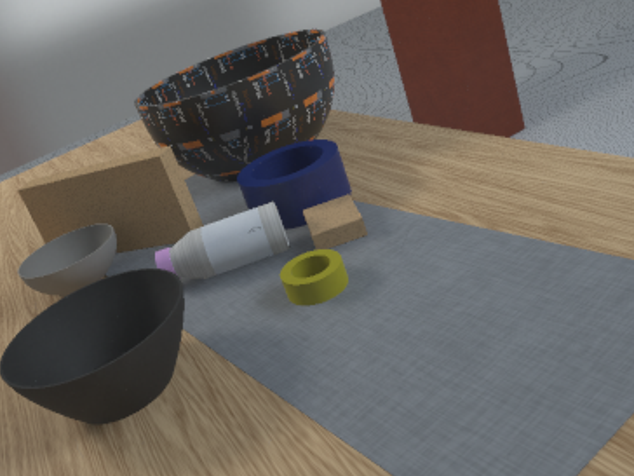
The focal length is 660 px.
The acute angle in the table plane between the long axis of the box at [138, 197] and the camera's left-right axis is 14°.
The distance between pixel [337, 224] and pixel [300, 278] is 8 cm.
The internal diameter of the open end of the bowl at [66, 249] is 10 cm.
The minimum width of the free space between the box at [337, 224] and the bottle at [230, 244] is 2 cm.
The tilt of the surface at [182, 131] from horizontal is 83°.
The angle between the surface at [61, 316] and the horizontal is 70°.
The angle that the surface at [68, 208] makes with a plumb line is 0°.
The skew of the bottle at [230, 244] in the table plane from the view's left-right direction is 9°.
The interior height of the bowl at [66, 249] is 4 cm.
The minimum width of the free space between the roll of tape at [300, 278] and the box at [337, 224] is 3 cm.
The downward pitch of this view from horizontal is 25°.
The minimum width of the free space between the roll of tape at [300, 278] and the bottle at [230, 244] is 4 cm.
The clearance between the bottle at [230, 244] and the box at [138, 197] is 7 cm.
